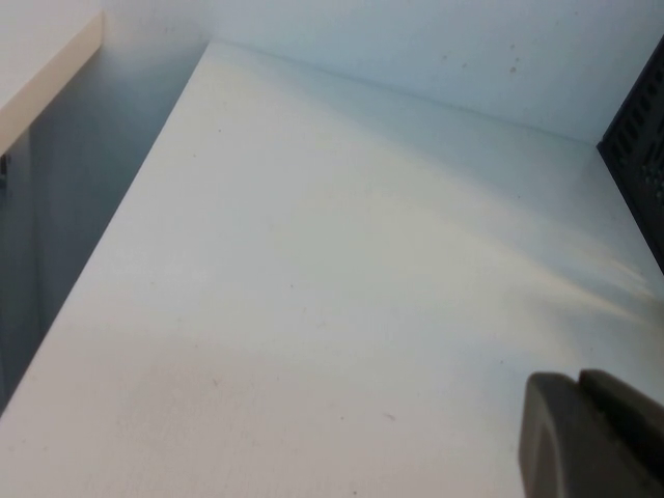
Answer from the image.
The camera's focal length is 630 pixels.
Input: Does pixel (399, 175) sit beyond the 20 centimetres mark from the camera? True or false?
Output: true
Input: How much farther than pixel (598, 483) is pixel (509, 298) from the camera? (in cm)
Output: 32.6
Input: Measure pixel (283, 169) to pixel (399, 175), straight line. (in cm)
Output: 9.6
Input: Need depth of pixel (542, 460) from the camera. (in cm)
Output: 10.1
Input: What's the spatial distance between pixel (387, 256) and pixel (598, 483)? (in cm)
Output: 31.4
Input: Please give distance of pixel (464, 172) from pixel (509, 298). (in cm)
Output: 14.5
